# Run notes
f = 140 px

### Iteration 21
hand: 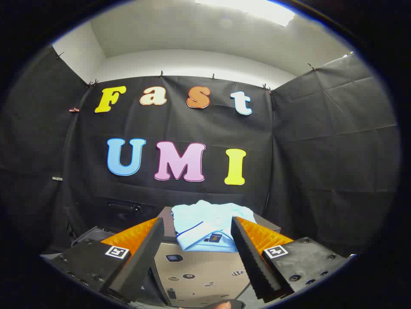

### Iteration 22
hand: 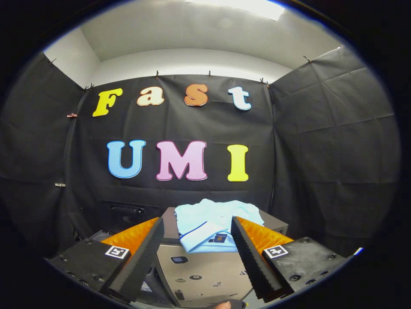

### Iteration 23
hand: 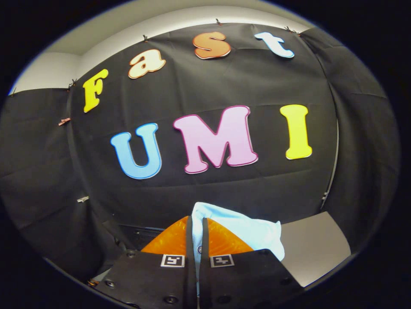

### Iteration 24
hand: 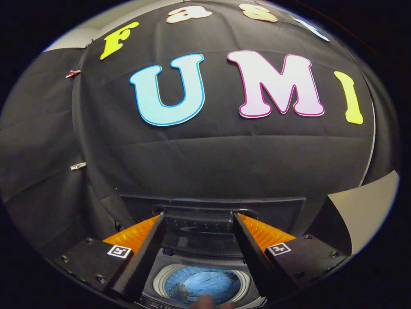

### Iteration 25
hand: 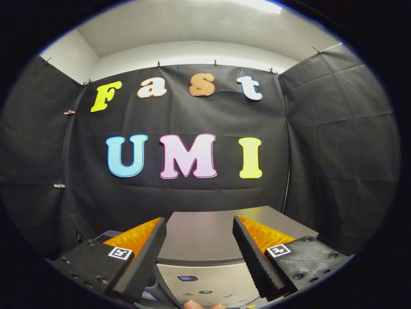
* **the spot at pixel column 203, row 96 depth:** 69.0 cm.
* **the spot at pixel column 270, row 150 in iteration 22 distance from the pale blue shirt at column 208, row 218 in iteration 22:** 87.4 cm.
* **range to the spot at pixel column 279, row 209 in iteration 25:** 64.8 cm.
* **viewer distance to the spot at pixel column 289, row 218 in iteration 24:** 18.8 cm.
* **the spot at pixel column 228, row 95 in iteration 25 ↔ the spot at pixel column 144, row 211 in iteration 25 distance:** 80.2 cm.
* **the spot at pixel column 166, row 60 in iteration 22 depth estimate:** 123.7 cm.
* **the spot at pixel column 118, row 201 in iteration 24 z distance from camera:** 71.4 cm.
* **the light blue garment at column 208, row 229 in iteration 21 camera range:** 30.7 cm.
